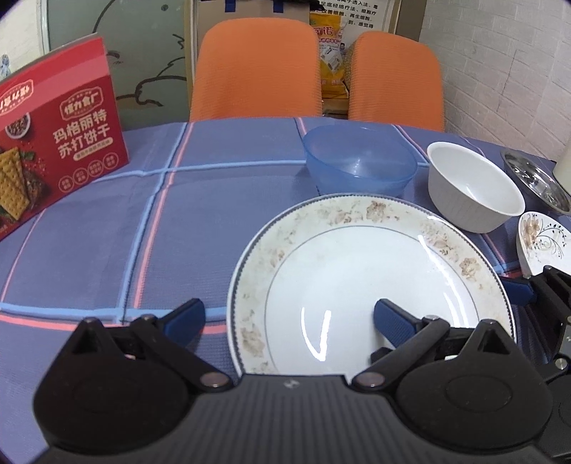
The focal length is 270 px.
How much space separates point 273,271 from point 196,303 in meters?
0.048

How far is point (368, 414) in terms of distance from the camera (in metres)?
0.047

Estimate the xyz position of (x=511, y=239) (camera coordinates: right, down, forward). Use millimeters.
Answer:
(233, 3, 217)

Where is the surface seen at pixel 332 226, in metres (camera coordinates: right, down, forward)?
(0.025, -0.007, 0.178)

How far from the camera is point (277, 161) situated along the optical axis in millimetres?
261

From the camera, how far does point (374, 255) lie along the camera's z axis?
6.95 inches

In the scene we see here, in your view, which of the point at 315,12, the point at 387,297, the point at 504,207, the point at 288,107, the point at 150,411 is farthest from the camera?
the point at 315,12

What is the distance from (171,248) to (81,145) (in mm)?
164

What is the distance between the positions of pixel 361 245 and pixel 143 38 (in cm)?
134.7

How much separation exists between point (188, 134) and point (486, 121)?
94.9cm

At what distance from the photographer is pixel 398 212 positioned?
18.7 centimetres

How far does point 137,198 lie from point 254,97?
0.572 metres

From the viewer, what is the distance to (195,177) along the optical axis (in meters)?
0.235

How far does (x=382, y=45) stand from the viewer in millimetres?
641

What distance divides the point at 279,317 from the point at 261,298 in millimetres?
14

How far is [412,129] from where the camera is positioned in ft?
1.209

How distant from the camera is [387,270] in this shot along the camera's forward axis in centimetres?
17.2

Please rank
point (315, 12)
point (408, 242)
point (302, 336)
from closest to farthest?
point (302, 336) < point (408, 242) < point (315, 12)

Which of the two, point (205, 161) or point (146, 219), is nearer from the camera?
point (146, 219)

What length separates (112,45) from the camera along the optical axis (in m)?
0.782

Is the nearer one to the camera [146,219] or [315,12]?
[146,219]

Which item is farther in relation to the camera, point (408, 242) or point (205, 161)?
point (205, 161)

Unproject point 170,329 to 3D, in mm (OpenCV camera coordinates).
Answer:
(-52, 39, 98)
